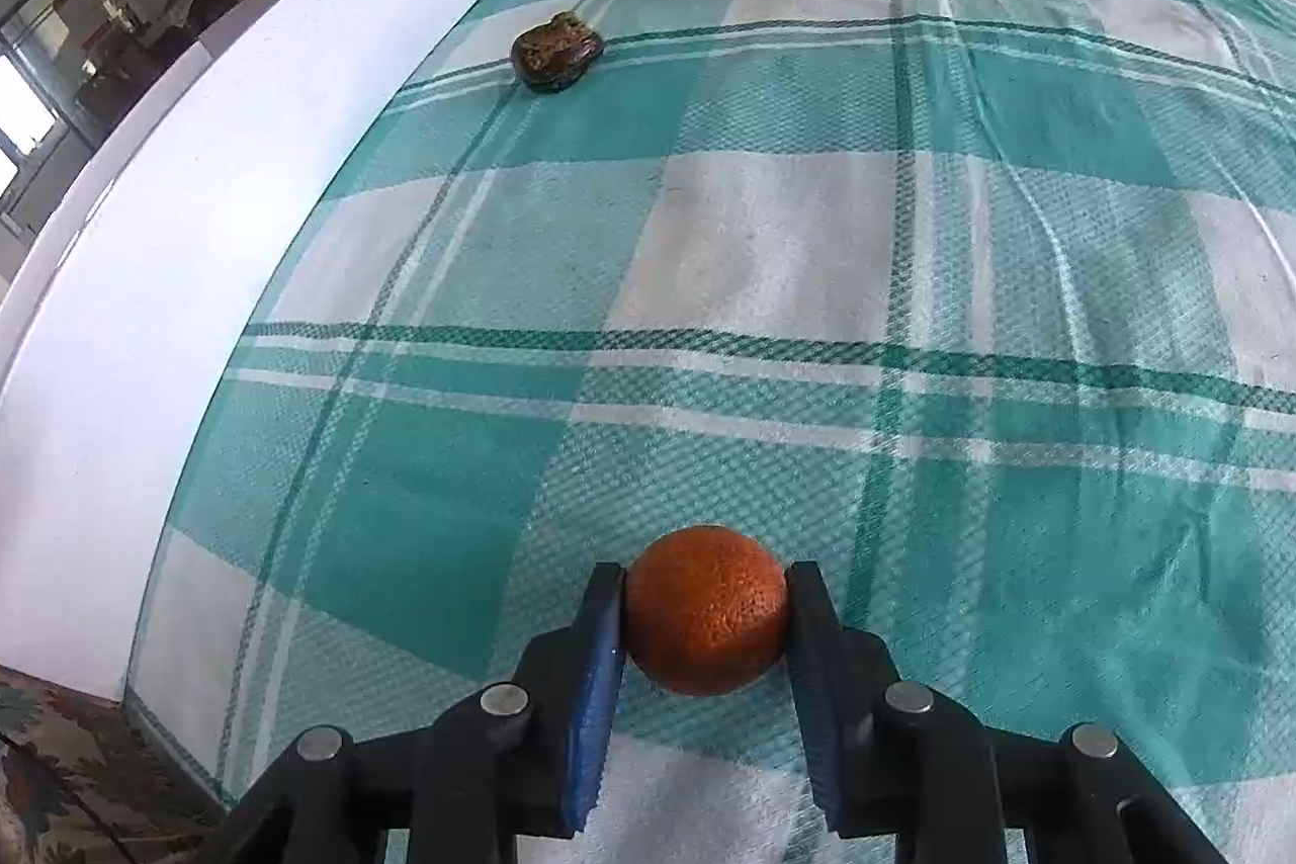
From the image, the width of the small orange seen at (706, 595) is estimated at 2.8 cm.
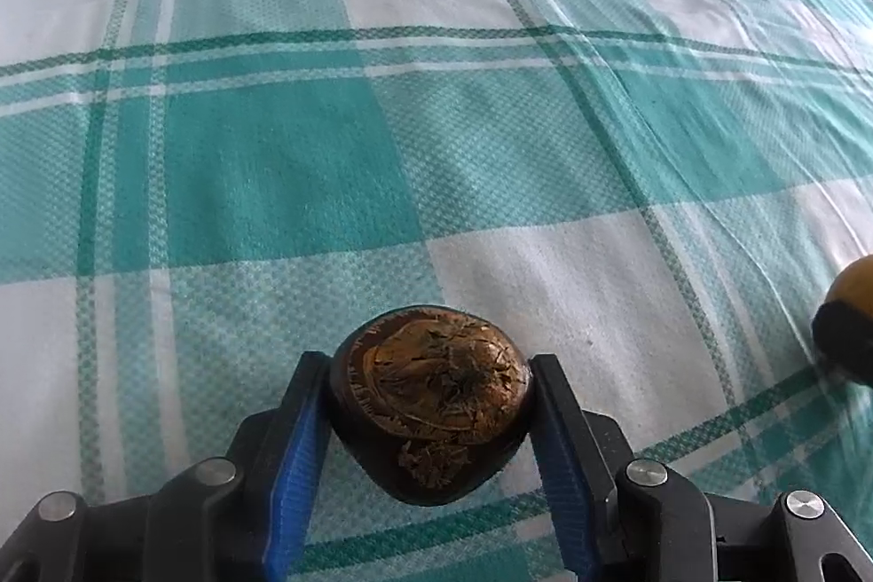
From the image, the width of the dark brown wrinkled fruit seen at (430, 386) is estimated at 3.9 cm.
